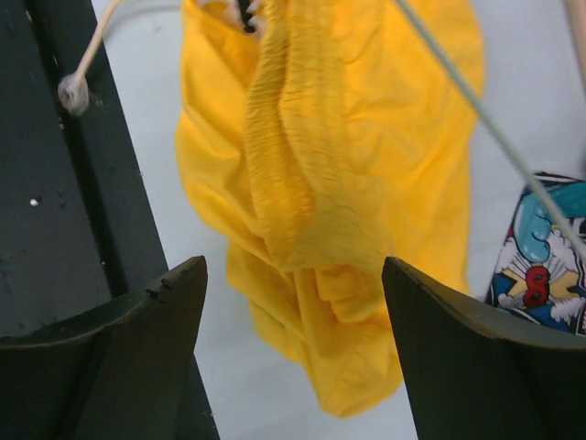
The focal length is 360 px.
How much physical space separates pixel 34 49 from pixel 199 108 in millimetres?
128

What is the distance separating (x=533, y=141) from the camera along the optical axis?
1.120 feet

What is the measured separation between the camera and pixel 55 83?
255 millimetres

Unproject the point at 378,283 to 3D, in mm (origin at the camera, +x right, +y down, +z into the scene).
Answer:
(52, 39, 227)

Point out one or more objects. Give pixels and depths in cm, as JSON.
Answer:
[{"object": "waistband", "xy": [275, 138], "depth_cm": 22.7}]

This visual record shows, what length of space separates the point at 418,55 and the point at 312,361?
22.4 cm

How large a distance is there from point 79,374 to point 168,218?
21.8 centimetres

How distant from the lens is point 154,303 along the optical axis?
0.313 feet

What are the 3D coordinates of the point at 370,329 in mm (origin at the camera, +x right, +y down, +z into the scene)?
(47, 69, 229)

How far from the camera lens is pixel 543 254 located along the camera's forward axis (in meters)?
0.338

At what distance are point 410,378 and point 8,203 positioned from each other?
0.907ft

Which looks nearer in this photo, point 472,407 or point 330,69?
point 472,407

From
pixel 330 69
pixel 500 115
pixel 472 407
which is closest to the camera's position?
pixel 472 407

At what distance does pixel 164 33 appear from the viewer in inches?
10.61

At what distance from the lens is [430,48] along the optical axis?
0.824ft

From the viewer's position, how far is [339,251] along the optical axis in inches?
8.74

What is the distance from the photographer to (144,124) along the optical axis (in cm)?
26.7

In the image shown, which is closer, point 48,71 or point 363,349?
point 363,349
